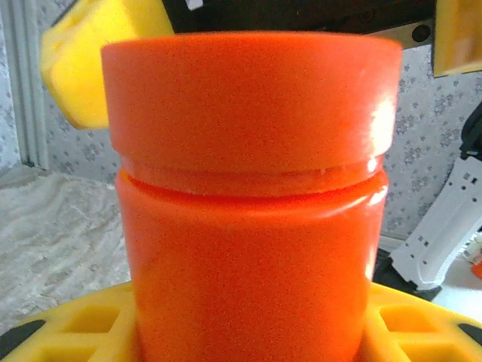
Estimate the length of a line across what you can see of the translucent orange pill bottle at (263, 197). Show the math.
Physical size ≈ 4.5 cm
Endpoints: (119, 197), (384, 197)
Apparent size = 384 - 119 = 265 px
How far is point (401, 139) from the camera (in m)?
0.69
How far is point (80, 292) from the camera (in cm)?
43.9
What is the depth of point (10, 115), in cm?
62.0
